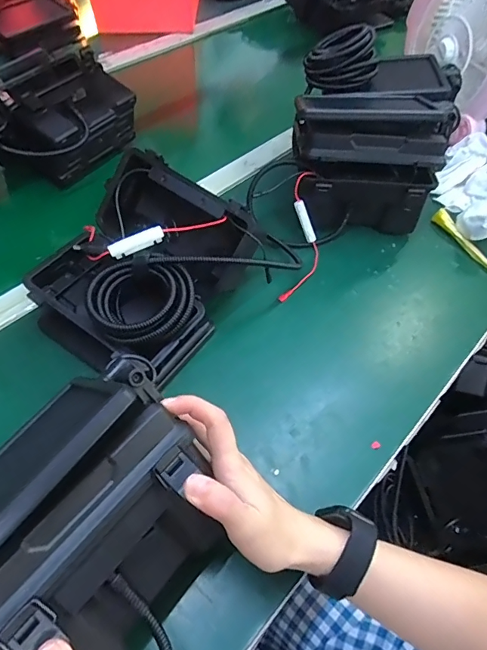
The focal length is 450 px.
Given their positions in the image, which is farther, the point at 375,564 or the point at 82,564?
the point at 375,564

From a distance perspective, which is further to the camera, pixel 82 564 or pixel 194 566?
pixel 194 566

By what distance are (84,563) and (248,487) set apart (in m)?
0.114

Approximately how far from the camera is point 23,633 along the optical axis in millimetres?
246

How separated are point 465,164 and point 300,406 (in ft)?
1.552

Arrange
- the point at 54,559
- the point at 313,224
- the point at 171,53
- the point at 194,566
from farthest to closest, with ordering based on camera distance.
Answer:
the point at 171,53 → the point at 313,224 → the point at 194,566 → the point at 54,559

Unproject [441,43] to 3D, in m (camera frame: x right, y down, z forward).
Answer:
(0.317, -0.450, 0.704)

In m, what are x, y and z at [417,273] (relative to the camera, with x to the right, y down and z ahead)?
(0.222, -0.066, 0.567)

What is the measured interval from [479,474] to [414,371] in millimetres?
225

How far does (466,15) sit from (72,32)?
773 mm

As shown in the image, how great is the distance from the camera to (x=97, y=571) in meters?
0.284

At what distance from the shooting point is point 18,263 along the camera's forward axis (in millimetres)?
726

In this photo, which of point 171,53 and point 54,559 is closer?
point 54,559

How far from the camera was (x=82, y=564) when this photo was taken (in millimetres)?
278

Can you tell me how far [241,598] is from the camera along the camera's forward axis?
368mm

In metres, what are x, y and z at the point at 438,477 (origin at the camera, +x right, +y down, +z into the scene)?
(0.279, 0.217, 0.639)

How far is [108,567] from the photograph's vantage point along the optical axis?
288mm

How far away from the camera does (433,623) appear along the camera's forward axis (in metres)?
0.330

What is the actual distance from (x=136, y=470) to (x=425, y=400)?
0.326 metres

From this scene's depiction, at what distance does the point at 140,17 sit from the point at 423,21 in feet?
1.878

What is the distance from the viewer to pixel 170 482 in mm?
296

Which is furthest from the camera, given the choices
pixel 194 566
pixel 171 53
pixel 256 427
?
pixel 171 53

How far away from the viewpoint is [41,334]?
501 mm
